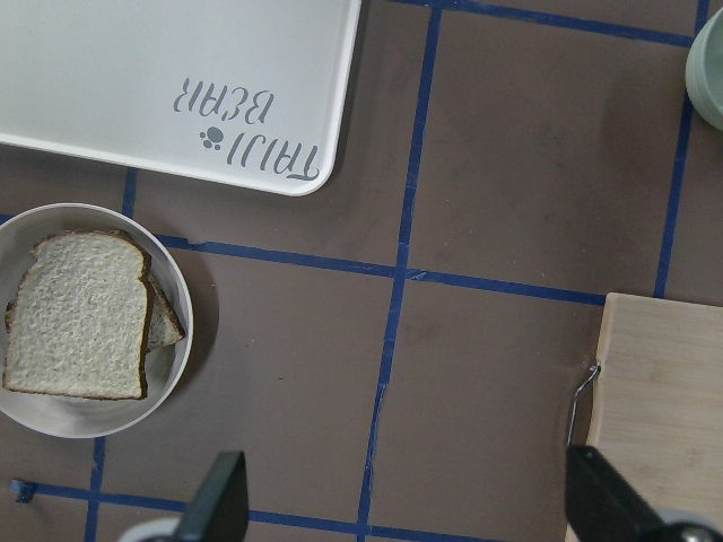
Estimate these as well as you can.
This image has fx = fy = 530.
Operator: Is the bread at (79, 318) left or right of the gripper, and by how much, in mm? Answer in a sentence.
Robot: I need to move sideways to line up with the bread at (79, 318), and the move is 244 millimeters left.
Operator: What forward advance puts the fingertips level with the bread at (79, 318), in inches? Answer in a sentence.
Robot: To be level with the bread at (79, 318), the gripper must still advance 10.5 inches.
